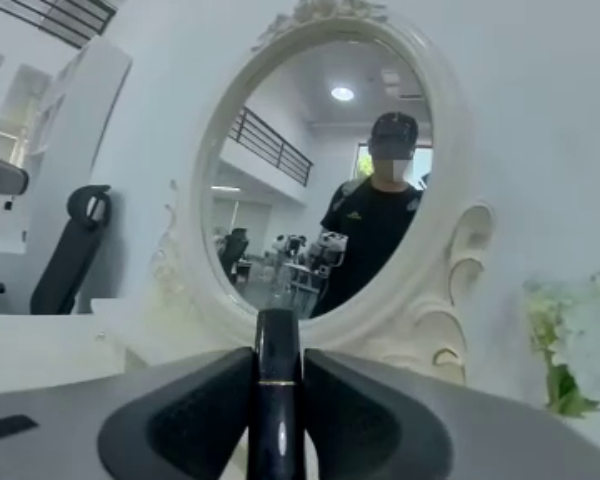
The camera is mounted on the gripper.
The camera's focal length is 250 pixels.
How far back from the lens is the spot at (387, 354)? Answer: 301 millimetres
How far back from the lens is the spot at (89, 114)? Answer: 951 millimetres
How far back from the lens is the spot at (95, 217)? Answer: 780 millimetres
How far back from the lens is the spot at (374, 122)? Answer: 396 millimetres
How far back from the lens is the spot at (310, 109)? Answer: 465 millimetres
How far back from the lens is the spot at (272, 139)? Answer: 500 millimetres
